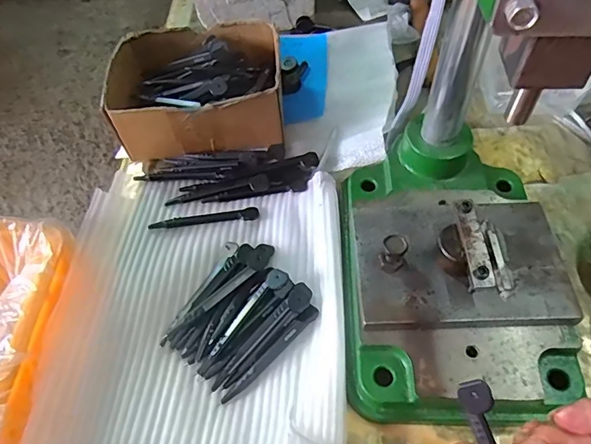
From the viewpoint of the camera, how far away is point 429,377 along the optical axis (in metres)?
0.323

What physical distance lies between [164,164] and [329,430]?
29.7 centimetres

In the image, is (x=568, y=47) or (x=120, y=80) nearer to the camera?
(x=568, y=47)

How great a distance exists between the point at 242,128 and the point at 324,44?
167mm

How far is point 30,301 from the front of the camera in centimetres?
36.1

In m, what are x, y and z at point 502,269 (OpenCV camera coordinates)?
(0.149, 0.034, 0.349)

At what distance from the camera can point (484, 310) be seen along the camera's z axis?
33.5 cm

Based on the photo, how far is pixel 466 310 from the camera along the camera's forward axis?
13.18 inches

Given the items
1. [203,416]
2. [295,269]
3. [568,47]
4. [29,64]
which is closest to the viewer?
[568,47]

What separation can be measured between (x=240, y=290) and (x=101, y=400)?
127 mm

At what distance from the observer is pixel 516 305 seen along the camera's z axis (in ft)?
1.104

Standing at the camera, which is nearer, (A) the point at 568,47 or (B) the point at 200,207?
(A) the point at 568,47

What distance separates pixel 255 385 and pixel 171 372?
0.213ft

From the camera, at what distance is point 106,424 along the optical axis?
340 millimetres

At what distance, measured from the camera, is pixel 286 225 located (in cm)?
43.6

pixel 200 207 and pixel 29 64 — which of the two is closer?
pixel 200 207

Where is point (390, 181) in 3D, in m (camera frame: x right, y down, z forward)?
(0.083, -0.035, 0.428)

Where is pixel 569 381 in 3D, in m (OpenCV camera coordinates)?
(0.187, 0.109, 0.332)

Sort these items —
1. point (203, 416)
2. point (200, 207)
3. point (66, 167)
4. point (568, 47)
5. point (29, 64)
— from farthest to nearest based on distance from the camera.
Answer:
1. point (29, 64)
2. point (66, 167)
3. point (200, 207)
4. point (203, 416)
5. point (568, 47)

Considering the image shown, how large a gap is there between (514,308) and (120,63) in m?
0.422

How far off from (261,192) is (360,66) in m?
0.186

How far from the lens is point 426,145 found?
0.413 metres

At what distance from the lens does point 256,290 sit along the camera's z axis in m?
0.386
